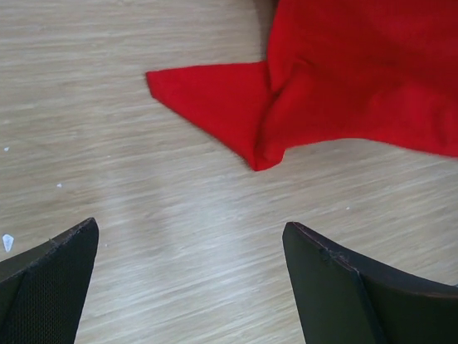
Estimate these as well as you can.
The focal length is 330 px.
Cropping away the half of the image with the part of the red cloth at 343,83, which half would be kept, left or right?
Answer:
left
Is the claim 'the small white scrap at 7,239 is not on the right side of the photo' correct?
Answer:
yes
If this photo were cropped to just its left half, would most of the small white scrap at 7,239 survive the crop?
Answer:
yes
